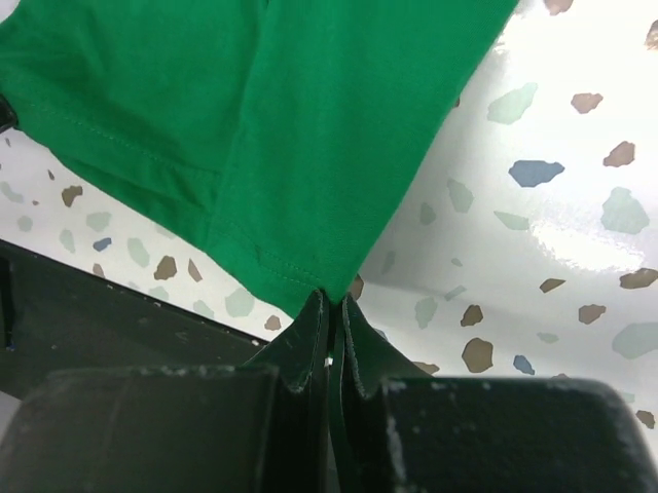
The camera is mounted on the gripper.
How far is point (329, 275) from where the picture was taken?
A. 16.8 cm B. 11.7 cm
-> A. 16.8 cm
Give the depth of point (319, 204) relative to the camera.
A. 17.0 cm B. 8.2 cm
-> A. 17.0 cm
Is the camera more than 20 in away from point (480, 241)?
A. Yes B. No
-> B. No
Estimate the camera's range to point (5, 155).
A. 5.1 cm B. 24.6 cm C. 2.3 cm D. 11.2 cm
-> B. 24.6 cm
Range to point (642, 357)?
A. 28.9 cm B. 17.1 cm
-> B. 17.1 cm
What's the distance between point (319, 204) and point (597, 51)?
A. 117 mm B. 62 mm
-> A. 117 mm
